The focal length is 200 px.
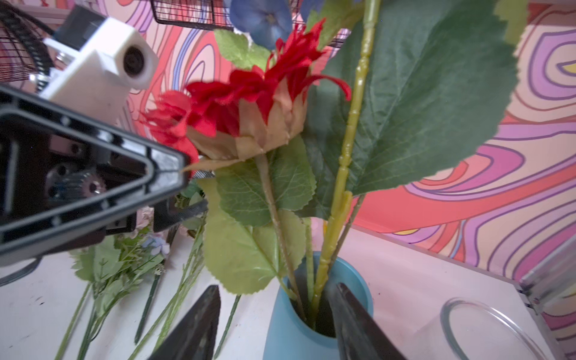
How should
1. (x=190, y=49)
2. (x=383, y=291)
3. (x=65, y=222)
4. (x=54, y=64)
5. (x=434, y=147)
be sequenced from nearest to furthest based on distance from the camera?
(x=65, y=222) → (x=434, y=147) → (x=54, y=64) → (x=383, y=291) → (x=190, y=49)

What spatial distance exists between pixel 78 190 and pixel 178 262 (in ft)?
1.067

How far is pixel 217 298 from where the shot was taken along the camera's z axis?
84 millimetres

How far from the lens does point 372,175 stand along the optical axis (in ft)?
0.392

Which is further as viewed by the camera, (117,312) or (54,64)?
(117,312)

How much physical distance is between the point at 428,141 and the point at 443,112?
0.013m

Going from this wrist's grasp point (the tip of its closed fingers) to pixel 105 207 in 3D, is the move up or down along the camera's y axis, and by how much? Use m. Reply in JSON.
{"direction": "up", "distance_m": 0.040}

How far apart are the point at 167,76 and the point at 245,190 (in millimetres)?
631

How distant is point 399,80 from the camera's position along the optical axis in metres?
0.104

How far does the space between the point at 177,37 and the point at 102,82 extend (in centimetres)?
50.7

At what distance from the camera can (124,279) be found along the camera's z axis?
310 millimetres

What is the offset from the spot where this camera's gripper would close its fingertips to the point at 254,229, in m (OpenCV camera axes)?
(-0.014, -0.018, 0.046)

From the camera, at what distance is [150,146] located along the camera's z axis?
0.086 metres

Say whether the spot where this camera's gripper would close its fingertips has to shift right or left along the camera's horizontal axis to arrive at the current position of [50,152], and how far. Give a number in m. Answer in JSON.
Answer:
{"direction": "left", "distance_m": 0.098}

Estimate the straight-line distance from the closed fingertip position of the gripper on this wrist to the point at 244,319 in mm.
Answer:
294

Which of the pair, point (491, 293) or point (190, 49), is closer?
point (491, 293)

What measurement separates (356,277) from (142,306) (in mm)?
357

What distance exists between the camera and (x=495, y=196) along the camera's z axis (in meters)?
0.398

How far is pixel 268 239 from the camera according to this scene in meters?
0.142

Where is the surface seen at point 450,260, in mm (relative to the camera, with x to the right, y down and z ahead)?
(410, 178, 472)

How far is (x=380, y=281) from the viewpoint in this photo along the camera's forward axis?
40.5 cm

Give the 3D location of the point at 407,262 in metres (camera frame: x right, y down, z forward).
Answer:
(0.291, 0.173, 0.445)

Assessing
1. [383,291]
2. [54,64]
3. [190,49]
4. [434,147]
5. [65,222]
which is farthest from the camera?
[190,49]

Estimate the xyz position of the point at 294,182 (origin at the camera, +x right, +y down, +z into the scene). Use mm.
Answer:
(12, 2, 139)

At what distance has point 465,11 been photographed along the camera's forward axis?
8.7 centimetres

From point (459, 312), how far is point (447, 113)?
17.9 centimetres

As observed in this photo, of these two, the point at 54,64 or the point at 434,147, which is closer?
the point at 434,147
